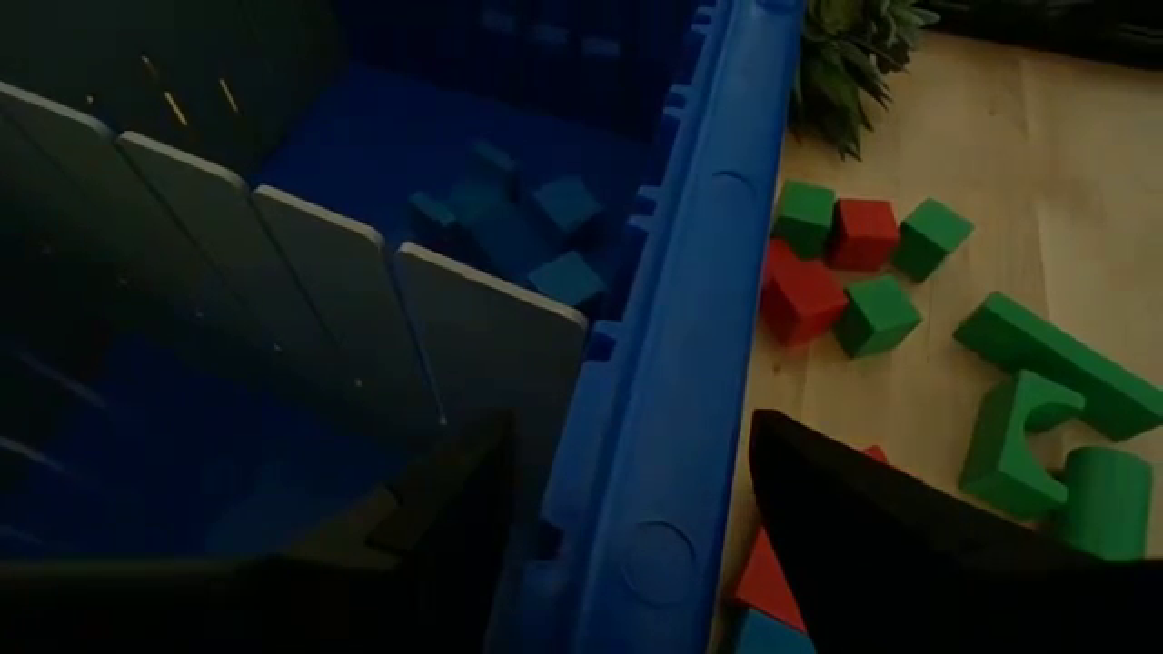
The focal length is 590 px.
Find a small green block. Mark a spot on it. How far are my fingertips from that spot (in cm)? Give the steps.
Where the fingertips would meet: at (640, 435), depth: about 11.0 cm
Small green block: at (934, 229), depth: about 32.6 cm
Forward = object depth - fingertip depth = 32.6 - 11.0 = 21.6 cm
Right of the fingertips: about 18.5 cm
Down from the fingertips: about -7.7 cm
Distance = sqrt(forward^2 + right^2 + down^2) = sqrt(21.6^2 + 18.5^2 + (-7.7)^2) = 29.5 cm
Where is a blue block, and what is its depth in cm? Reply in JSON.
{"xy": [564, 280], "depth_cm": 26.9}
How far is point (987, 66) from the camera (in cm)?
44.0
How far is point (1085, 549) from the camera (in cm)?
24.5
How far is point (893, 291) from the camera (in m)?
0.303
